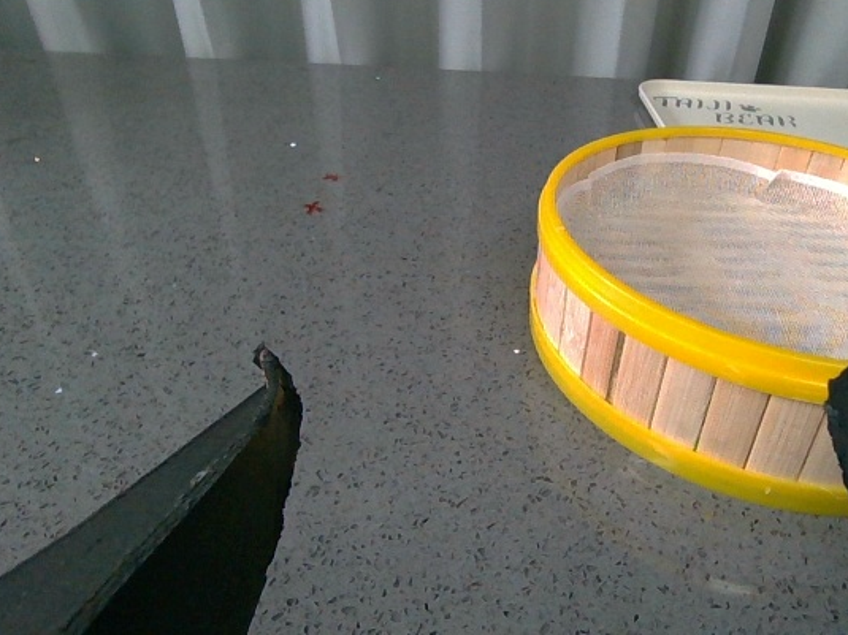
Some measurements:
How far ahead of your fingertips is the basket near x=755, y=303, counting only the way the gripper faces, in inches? 6.5 in
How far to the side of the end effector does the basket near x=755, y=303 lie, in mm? right 108 mm
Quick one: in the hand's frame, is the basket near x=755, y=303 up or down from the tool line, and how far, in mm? down 91 mm
